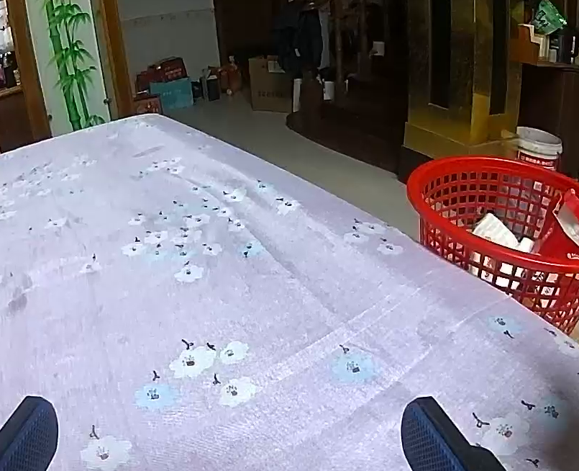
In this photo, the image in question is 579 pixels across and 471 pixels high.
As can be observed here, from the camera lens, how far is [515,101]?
2016 millimetres

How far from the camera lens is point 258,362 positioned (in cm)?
23.4

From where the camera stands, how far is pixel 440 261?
309 millimetres

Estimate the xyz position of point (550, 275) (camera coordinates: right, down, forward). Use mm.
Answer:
(194, 24, 285)

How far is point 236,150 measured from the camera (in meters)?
0.567

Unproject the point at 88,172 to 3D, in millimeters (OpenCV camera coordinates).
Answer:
(-265, -88, 543)

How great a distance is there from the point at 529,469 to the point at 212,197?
36.5 cm

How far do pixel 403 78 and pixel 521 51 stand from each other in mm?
1100

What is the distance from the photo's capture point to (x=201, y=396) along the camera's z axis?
21.3 centimetres

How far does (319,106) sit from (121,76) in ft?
7.524

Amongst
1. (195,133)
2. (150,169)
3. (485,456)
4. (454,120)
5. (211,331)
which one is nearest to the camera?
(485,456)

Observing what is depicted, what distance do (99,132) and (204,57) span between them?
434.1cm

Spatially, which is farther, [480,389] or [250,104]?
[250,104]

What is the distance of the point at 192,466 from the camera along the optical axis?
0.176 m

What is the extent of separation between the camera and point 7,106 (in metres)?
0.973

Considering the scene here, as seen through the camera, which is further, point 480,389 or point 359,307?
point 359,307

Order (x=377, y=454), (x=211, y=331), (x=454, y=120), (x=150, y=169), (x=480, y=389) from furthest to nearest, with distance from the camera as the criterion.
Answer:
(x=454, y=120)
(x=150, y=169)
(x=211, y=331)
(x=480, y=389)
(x=377, y=454)

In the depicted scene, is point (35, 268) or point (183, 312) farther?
point (35, 268)

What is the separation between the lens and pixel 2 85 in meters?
0.974

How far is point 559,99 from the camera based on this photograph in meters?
2.087

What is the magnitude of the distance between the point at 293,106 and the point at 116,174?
10.615 feet

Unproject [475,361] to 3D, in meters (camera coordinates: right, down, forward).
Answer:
(0.102, 0.065, 0.217)

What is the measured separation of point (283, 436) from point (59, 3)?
1.341 meters
